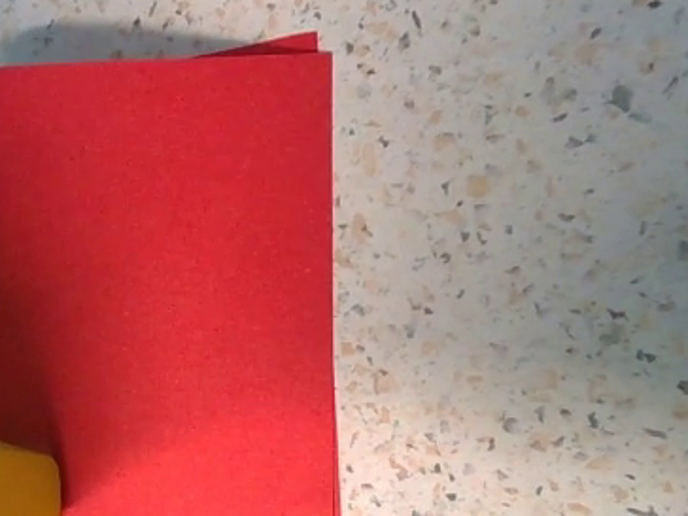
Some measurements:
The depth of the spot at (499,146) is 13.0 centimeters.
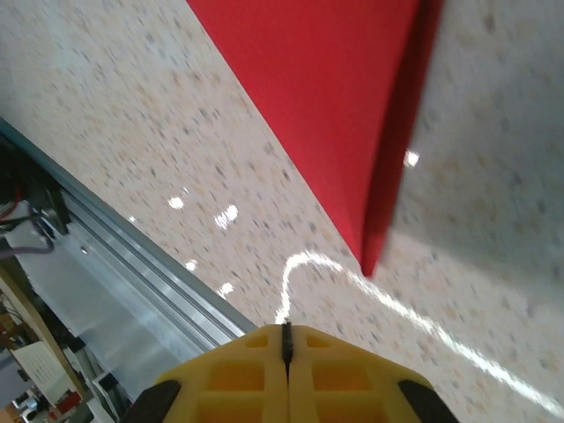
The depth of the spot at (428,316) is 11.8 centimeters.
